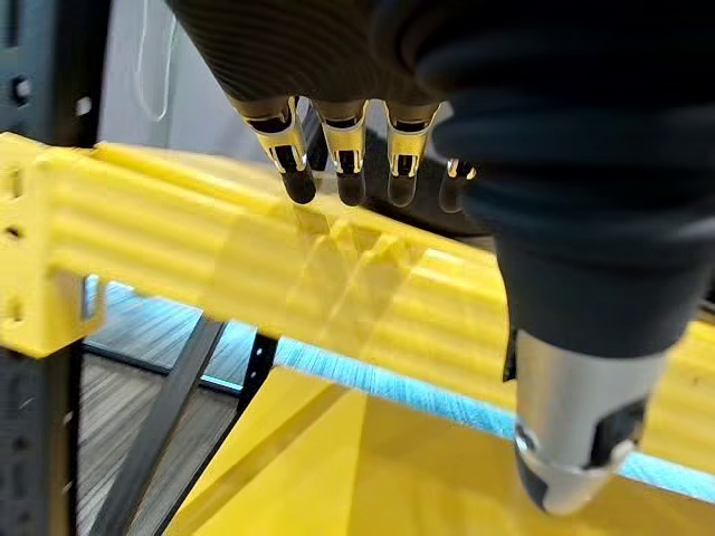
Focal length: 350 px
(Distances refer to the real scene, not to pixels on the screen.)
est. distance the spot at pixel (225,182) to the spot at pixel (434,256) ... 9.6cm
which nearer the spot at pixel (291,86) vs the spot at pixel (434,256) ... the spot at pixel (291,86)
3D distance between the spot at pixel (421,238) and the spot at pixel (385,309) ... 3.7cm
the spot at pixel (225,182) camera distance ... 15.2cm
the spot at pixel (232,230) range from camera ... 14.4cm
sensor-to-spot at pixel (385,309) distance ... 14.6cm
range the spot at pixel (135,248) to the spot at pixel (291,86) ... 10.6cm
